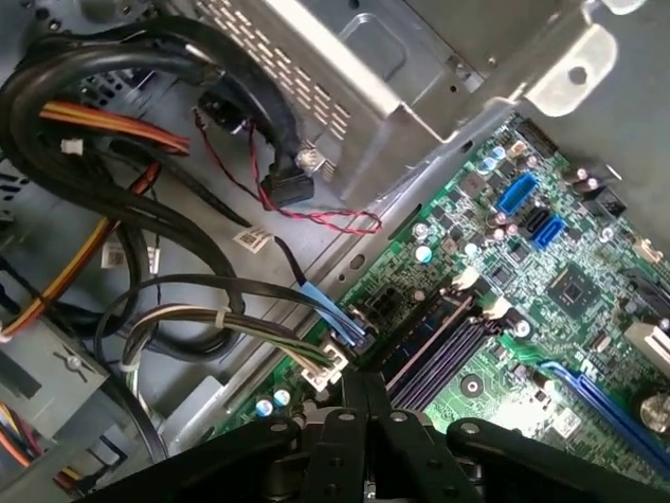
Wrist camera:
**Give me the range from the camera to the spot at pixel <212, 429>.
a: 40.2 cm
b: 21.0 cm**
b: 21.0 cm

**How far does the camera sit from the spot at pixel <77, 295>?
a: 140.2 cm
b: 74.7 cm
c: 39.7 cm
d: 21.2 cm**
d: 21.2 cm

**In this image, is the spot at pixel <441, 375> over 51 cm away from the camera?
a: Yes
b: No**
b: No

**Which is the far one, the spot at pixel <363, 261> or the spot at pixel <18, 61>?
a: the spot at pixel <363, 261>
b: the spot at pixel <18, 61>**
a: the spot at pixel <363, 261>

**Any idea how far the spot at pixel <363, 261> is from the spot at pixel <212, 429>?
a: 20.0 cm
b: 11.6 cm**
b: 11.6 cm

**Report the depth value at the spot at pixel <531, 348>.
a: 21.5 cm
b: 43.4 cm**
a: 21.5 cm

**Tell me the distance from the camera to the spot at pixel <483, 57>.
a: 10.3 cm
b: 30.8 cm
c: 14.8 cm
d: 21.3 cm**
d: 21.3 cm

